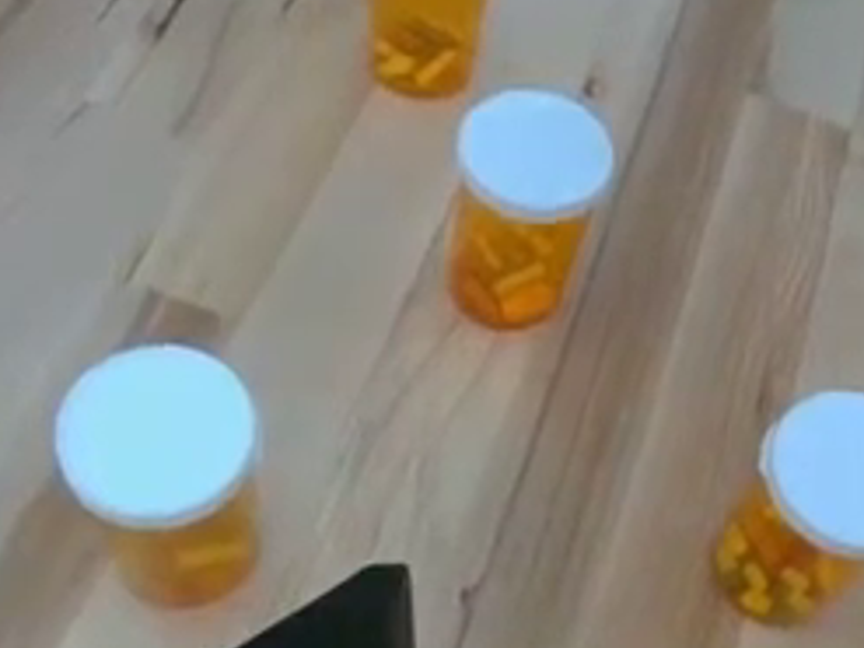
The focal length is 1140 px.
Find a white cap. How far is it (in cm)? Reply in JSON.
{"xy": [155, 436], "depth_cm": 25.9}
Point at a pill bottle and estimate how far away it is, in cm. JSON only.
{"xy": [841, 506], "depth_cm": 28.3}
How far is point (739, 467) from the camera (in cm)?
36.1
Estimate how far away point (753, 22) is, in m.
0.469
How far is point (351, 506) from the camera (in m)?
0.331
